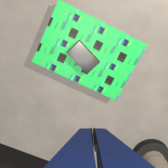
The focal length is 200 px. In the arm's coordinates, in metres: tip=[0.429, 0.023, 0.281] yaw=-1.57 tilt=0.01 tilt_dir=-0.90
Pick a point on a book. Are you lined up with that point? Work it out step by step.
Book: pixel (98, 41)
Going straight down, the gripper lands at: (84, 68)
Offset right in the image ≈ 0.026 m
Offset up in the image ≈ 0.051 m
Image right, in the arm's axes = (cos(yaw), sin(yaw)) = (cos(-1.57), sin(-1.57)) = (0.001, -1.000)
Image up, in the arm's axes = (-sin(yaw), cos(yaw)) = (1.000, 0.001)
Move = offset right × image right + offset up × image up = 0.026 × (0.001, -1.000) + 0.051 × (1.000, 0.001) = (0.051, -0.026) m
New position = tip + move = (0.429, 0.023) + (0.051, -0.026) = (0.480, -0.003) m
Distance to move = √(0.051² + (-0.026)²) = 0.057 m
Lined up (within 0.02 m)? 0.057 ≥ 0.02, so no
